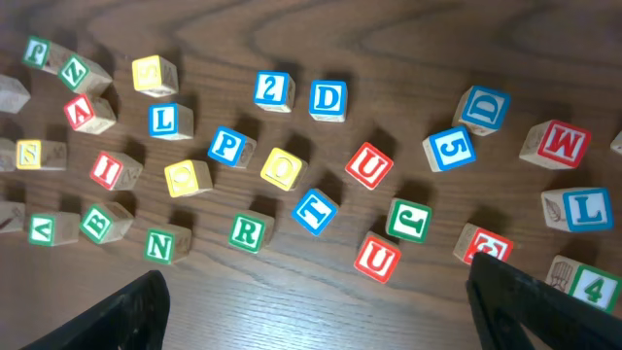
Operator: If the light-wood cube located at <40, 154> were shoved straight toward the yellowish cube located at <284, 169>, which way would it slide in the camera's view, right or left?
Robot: right
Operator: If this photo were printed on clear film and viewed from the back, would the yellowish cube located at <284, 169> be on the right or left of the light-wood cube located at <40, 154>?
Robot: left
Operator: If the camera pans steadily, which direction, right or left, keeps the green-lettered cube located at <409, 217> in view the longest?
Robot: right
